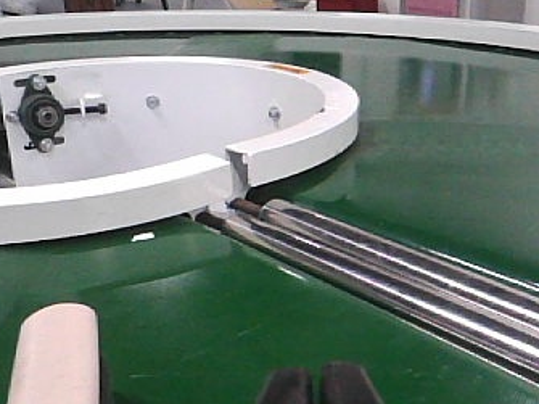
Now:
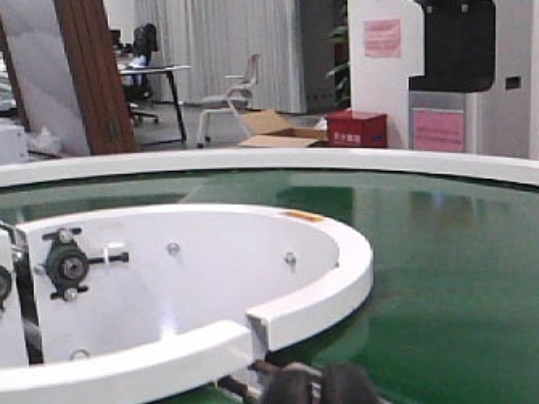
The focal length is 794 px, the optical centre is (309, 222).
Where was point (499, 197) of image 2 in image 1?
[491, 61]
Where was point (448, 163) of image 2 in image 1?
[440, 27]
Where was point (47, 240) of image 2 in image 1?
[19, 86]
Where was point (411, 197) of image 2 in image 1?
[400, 61]
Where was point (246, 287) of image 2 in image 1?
[228, 142]
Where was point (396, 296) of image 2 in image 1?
[383, 145]
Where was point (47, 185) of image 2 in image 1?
[21, 41]
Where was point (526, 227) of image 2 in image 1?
[518, 86]
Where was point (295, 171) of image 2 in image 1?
[281, 34]
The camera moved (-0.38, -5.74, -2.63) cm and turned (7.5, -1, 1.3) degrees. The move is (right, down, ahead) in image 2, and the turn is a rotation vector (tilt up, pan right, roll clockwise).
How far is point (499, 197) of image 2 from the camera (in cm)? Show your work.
Match in image 1: (491, 61)
Lens distortion: small
Corrected for the turn = (491, 61) rotated by (-7.5, 1, -1.3) degrees = (500, 162)
Disparity in y = 162 − 197 = -35 px
Pixels from centre = 162 − 222 = -60 px
Depth = (focal length × move down − pixels from centre × move ahead) / disparity = (794 × (-5.74) − (-60) × (-2.63)) / (-35) = (-4557.56 − 157.8) / (-35) = -4715.36 / (-35) = 134.7 cm
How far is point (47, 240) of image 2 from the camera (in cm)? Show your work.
Match in image 1: (19, 86)
Lens distortion: small
Corrected for the turn = (19, 86) rotated by (-7.5, 1, -1.3) degrees = (37, 198)
Disparity in y = 198 − 240 = -42 px
Pixels from centre = 198 − 222 = -24 px
Depth = (focal length × move down − pixels from centre × move ahead) / disparity = (794 × (-5.74) − (-24) × (-2.63)) / (-42) = (-4557.56 − 63.12) / (-42) = -4620.68 / (-42) = 110.0 cm
